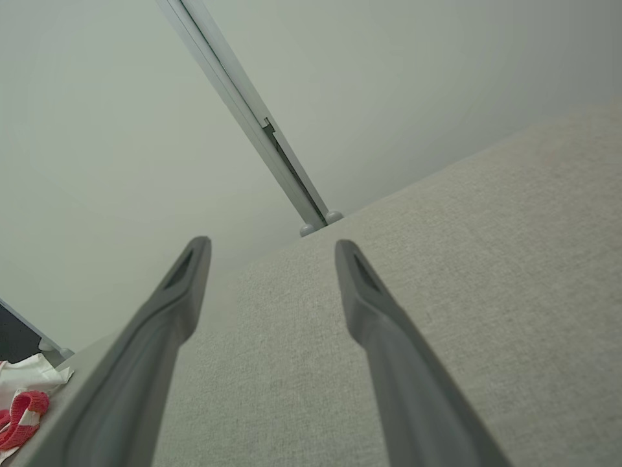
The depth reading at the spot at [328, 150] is 674 mm.
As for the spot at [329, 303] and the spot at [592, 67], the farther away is the spot at [592, 67].
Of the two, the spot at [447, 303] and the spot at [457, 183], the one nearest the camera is the spot at [447, 303].
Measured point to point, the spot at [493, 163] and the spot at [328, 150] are 360 mm apart.
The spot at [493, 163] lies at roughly 370 mm from the camera.
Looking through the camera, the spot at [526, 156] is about 347 mm away.
